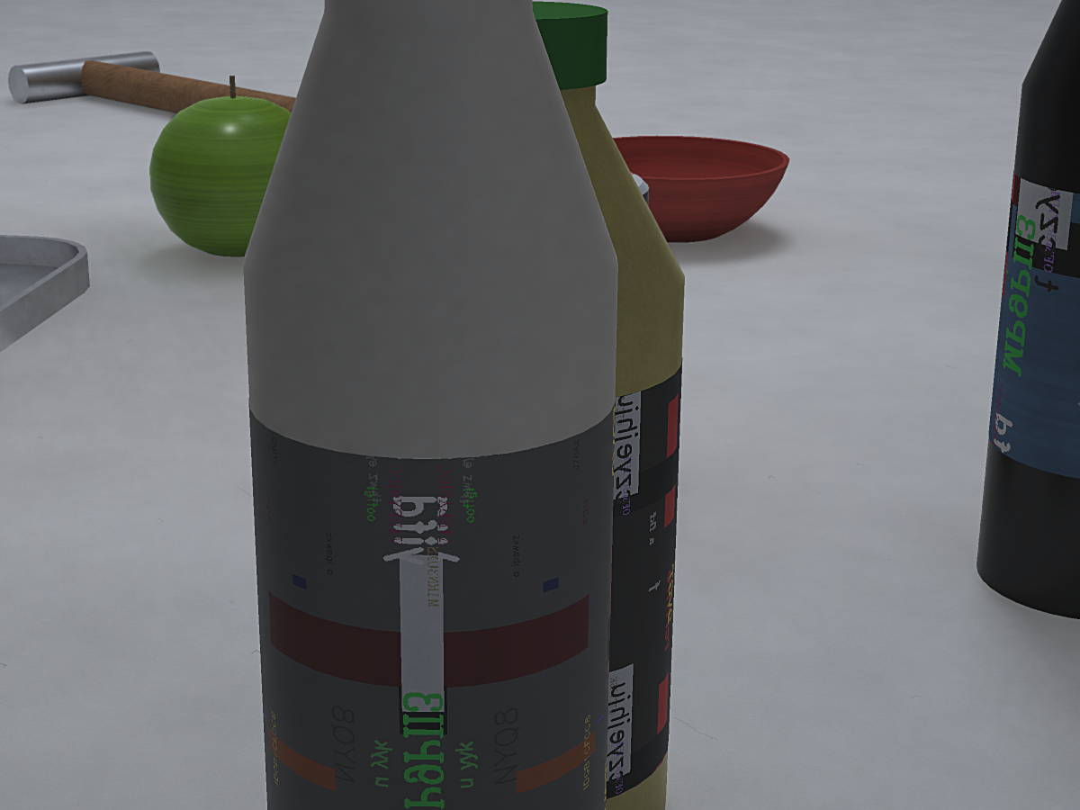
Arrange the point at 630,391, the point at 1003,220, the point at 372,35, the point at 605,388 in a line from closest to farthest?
the point at 372,35, the point at 605,388, the point at 630,391, the point at 1003,220

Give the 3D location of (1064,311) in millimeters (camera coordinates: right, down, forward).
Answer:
(135, -24, 461)

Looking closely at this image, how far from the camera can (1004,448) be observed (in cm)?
48.7

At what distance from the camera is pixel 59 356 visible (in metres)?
0.699

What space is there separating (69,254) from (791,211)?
37.8 centimetres

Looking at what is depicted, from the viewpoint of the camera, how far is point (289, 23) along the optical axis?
5.634 ft

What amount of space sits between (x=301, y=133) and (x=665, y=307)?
9.6 centimetres

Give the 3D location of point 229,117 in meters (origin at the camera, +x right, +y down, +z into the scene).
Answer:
(-0.142, -0.131, 0.816)

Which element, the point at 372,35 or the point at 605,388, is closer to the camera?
the point at 372,35

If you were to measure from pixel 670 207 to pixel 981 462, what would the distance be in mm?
295

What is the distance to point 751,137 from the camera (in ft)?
3.822

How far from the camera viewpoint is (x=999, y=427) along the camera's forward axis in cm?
49.0

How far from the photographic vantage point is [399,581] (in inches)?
10.76

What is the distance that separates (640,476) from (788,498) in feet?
0.740

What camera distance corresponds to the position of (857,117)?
124.1 cm

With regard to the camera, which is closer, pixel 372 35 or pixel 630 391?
pixel 372 35

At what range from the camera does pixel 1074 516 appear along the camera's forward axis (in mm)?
475

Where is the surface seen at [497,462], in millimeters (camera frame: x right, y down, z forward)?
(-6, 9, 269)

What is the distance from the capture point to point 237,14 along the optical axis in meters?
1.783

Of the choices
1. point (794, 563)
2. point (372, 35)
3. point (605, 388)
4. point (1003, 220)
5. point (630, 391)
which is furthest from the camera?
point (1003, 220)

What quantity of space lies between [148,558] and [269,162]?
0.335 metres

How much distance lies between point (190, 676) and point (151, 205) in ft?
1.808

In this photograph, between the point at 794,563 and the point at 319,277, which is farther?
the point at 794,563
